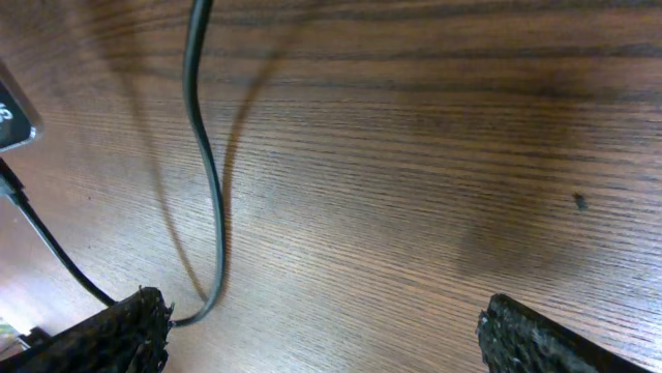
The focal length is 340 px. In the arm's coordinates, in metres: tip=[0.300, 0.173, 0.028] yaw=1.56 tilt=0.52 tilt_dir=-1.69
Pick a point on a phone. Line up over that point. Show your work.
Phone: at (22, 125)
Spot straight below the gripper: (378, 246)
Error right in the picture ≈ -0.156 m
Error up in the picture ≈ 0.036 m
Picture right, in the arm's axes = (cos(yaw), sin(yaw)) = (cos(1.56), sin(1.56)) = (0.011, 1.000)
Picture up, in the arm's axes = (-sin(yaw), cos(yaw)) = (-1.000, 0.011)
Move = error right × picture right + error up × picture up = -0.156 × (0.011, 1.000) + 0.036 × (-1.000, 0.011) = (-0.038, -0.156) m
New position = tip + move = (0.300, 0.173) + (-0.038, -0.156) = (0.262, 0.017) m
Length of the move = √((-0.038)² + (-0.156)²) = 0.161 m
Lined up to begin with (within 0.02 m)? 0.161 ≥ 0.02, so no
